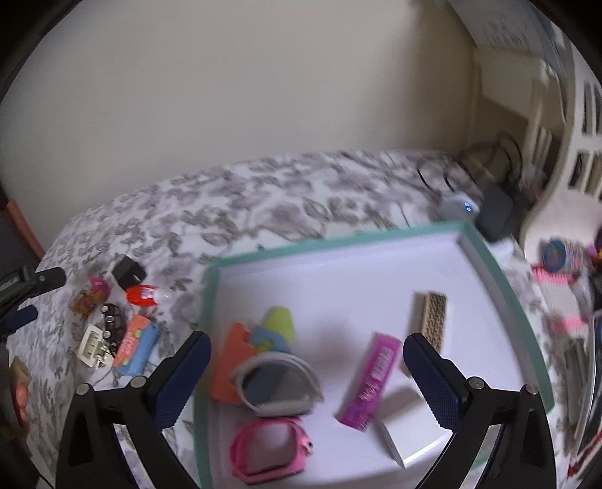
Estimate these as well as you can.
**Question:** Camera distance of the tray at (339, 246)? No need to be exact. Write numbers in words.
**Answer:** twenty-three centimetres

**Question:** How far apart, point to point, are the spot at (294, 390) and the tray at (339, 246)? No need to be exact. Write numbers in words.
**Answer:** fourteen centimetres

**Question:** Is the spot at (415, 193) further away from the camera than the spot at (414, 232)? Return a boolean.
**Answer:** true

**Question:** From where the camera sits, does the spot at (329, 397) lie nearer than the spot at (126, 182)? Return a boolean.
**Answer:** true

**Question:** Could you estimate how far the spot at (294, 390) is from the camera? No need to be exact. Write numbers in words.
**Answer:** seventeen centimetres

